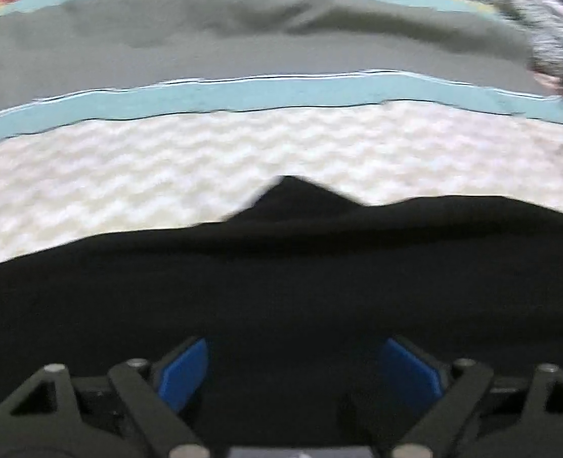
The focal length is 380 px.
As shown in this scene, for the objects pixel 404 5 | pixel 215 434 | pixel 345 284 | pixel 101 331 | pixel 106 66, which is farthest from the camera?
pixel 404 5

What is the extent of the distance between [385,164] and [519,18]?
0.804 meters

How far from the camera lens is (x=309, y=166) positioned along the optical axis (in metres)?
0.351

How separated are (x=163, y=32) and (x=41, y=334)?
50.0 centimetres

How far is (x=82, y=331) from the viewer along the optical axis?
0.196 meters

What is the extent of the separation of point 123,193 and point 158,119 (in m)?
0.127

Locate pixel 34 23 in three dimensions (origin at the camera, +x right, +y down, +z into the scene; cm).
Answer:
(-42.7, -36.0, 47.1)

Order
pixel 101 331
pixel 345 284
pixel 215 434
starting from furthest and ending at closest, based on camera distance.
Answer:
pixel 345 284
pixel 101 331
pixel 215 434

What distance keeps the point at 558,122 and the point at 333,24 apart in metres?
0.422

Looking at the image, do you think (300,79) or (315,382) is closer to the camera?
(315,382)

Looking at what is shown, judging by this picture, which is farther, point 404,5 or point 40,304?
point 404,5

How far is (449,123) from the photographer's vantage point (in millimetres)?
419

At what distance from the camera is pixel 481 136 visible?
412 millimetres

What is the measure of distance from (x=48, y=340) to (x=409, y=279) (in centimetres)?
23.4

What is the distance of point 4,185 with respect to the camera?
0.986ft

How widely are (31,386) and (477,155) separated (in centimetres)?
43.3

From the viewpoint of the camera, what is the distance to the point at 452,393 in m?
0.075

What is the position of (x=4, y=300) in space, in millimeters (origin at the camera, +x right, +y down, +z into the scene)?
(-183, 43, 195)

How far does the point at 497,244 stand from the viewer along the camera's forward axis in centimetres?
24.7

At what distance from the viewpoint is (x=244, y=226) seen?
24.9 centimetres

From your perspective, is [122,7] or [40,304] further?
[122,7]

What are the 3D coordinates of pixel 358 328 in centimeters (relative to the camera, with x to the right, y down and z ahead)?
(4.6, 5.9, 21.7)

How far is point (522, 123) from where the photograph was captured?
465 mm
